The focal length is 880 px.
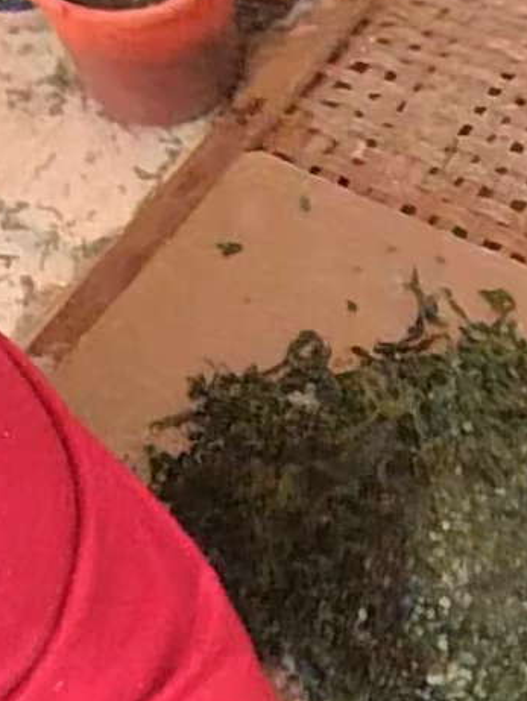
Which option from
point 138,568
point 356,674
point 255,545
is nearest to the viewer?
point 138,568

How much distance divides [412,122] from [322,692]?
1.210 ft

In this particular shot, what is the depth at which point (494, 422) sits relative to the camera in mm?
409

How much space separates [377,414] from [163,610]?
0.615 ft

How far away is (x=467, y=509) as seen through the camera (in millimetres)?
360

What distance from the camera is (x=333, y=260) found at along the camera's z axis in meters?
0.531

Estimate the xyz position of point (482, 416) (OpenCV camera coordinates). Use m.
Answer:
(0.106, 0.032, 0.414)

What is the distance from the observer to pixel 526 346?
46.5 cm

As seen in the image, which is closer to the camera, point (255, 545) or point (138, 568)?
point (138, 568)

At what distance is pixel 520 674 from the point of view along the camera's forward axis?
0.333 m

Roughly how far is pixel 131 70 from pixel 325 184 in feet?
2.982

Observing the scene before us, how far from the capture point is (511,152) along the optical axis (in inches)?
21.85

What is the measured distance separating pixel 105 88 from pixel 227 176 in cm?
98.2

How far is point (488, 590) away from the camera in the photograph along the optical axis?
337 mm

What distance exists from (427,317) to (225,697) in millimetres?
280

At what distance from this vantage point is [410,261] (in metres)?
0.520

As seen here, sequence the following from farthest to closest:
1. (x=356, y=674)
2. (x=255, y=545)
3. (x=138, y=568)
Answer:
(x=255, y=545) > (x=356, y=674) > (x=138, y=568)

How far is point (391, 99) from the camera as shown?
601 mm

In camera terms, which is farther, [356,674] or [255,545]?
[255,545]

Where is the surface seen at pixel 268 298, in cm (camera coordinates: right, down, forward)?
(0.4, -2.9, 53.0)

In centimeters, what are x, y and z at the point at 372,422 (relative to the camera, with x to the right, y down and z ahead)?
(5.4, 3.5, 42.1)

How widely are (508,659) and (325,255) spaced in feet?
0.903
